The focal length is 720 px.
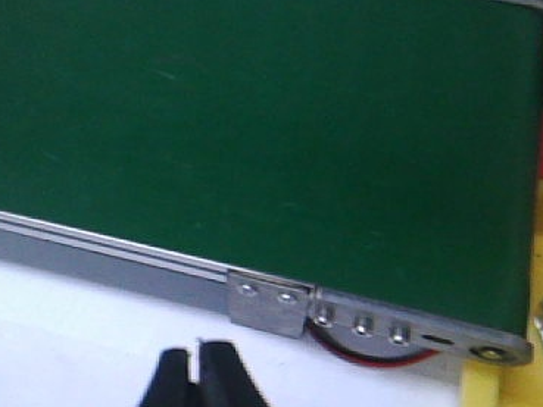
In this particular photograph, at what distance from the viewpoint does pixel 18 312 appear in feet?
1.102

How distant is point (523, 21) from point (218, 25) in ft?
0.431

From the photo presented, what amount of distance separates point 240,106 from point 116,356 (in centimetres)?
12.9

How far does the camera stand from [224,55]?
317mm

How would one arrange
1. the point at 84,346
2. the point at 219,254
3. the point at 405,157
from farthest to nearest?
the point at 84,346, the point at 405,157, the point at 219,254

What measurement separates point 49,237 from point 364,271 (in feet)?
0.418

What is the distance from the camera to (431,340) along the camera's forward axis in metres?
0.286

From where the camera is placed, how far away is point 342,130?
0.304 metres

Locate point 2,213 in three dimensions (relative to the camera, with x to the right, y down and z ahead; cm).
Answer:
(-10.8, 0.4, 28.3)

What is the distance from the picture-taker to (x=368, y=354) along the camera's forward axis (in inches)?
13.27

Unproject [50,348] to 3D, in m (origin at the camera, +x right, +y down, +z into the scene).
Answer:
(-0.103, 0.068, 0.330)

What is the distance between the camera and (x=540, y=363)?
1.111 feet

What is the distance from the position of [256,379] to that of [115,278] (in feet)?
0.271

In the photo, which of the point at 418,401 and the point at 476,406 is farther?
the point at 418,401

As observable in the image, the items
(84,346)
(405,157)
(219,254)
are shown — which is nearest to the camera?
(219,254)

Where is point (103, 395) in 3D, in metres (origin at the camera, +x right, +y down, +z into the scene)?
(-0.076, 0.087, 0.323)

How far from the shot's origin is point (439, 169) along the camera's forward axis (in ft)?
0.979

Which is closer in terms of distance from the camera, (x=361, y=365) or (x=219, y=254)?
(x=219, y=254)

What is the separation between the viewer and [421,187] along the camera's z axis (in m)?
0.295

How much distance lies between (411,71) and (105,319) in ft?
0.583

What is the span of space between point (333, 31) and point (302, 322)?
0.419 ft

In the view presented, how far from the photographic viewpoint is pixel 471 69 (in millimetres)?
319
